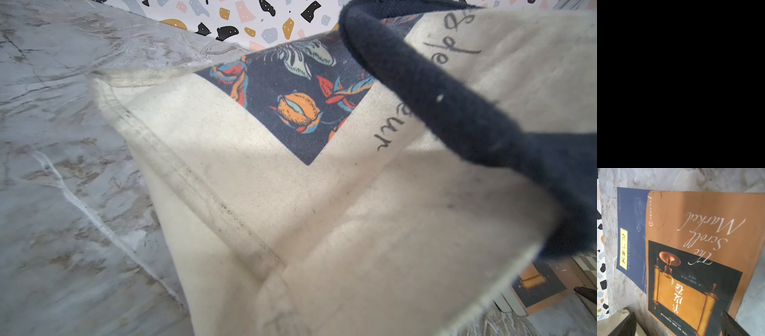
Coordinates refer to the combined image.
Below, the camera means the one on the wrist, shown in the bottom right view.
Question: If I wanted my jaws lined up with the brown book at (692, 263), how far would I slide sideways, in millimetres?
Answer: 18 millimetres right.

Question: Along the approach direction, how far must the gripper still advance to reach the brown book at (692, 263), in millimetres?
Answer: About 54 millimetres along the axis.

